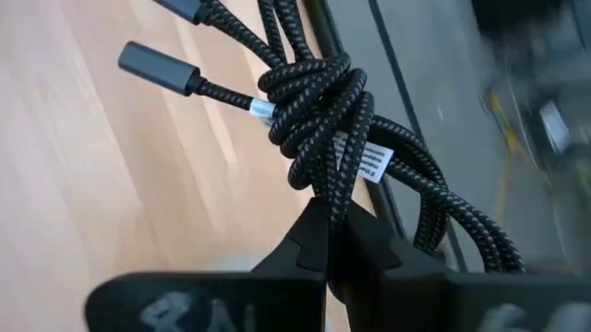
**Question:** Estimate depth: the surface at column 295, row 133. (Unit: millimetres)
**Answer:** 108 millimetres

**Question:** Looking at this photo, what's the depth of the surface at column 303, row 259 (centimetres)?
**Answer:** 6.5 centimetres

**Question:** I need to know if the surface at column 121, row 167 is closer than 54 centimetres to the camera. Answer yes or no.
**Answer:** Yes

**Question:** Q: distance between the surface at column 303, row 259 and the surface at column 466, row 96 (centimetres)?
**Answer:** 211.7 centimetres

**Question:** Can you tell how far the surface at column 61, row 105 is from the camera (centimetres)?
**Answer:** 23.4 centimetres

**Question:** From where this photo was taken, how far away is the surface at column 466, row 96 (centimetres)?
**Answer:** 183.8 centimetres

